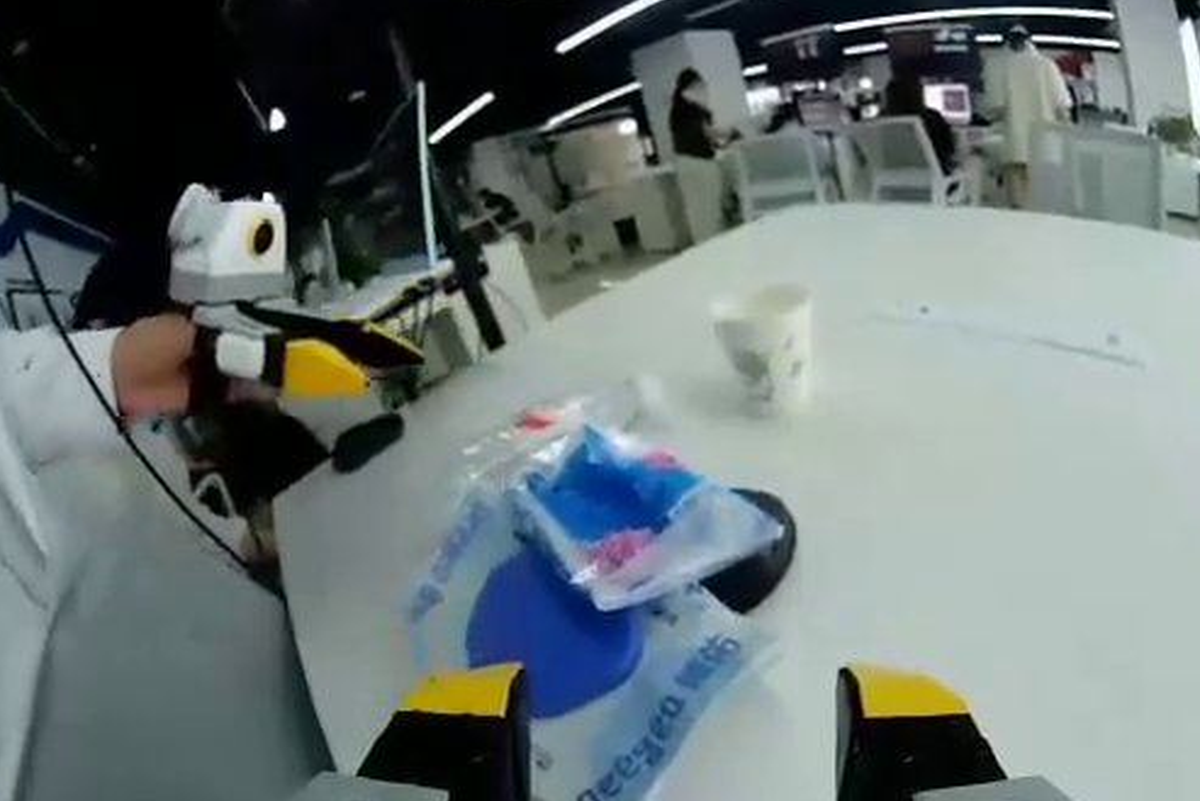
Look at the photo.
How far should the jaws open to grab the paper cup? Give it in cm. Return JSON.

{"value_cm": 6.0}

Tell me how long the paper cup is, end to end. Give it in cm. Return JSON.

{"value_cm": 9.3}

